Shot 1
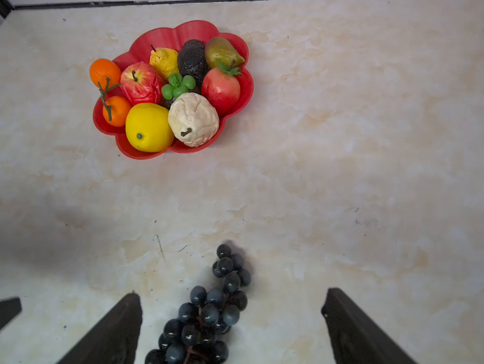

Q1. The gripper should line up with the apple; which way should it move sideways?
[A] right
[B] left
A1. B

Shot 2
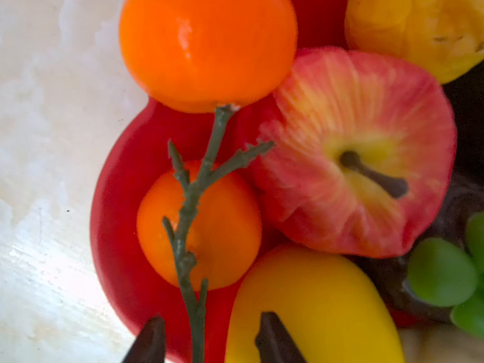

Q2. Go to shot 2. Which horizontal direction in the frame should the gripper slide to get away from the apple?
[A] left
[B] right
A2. A

